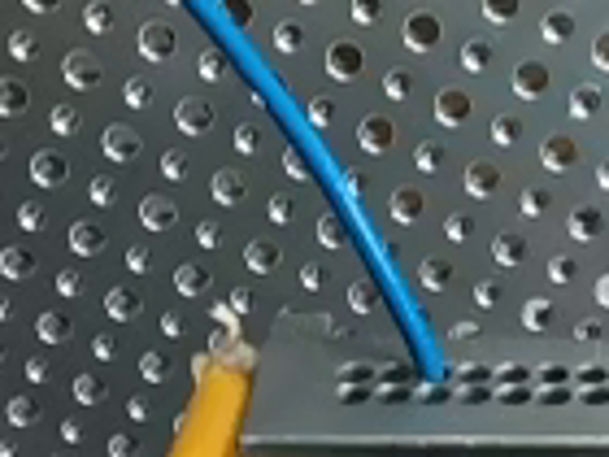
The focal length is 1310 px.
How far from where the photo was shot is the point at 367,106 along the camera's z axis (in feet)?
1.037

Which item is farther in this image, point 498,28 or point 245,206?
point 245,206

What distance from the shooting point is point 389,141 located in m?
0.321

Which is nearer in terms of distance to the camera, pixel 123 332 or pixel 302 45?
pixel 302 45

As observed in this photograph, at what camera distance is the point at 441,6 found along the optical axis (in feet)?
0.996

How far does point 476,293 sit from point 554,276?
21mm

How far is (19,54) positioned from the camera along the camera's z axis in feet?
1.064

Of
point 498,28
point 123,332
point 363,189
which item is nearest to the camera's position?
point 498,28

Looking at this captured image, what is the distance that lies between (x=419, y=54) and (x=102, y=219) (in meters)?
0.092

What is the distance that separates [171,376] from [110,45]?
0.091 m

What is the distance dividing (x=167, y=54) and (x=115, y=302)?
0.231ft

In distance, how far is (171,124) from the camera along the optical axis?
0.325m

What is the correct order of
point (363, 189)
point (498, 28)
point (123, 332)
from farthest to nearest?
point (123, 332) → point (363, 189) → point (498, 28)

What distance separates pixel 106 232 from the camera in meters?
0.340

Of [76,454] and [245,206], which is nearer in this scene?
[245,206]

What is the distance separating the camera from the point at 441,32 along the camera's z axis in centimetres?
30.6

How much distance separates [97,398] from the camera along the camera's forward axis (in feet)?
1.192

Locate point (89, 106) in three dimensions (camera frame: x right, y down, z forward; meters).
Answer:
(-0.052, -0.030, 0.327)

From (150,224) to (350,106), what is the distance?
61 mm

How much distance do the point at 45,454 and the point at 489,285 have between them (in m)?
0.132

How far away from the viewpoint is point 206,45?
316 mm

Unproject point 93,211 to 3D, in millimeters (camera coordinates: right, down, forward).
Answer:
(-53, -4, 338)

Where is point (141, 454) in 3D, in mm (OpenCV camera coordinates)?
(-44, 62, 367)
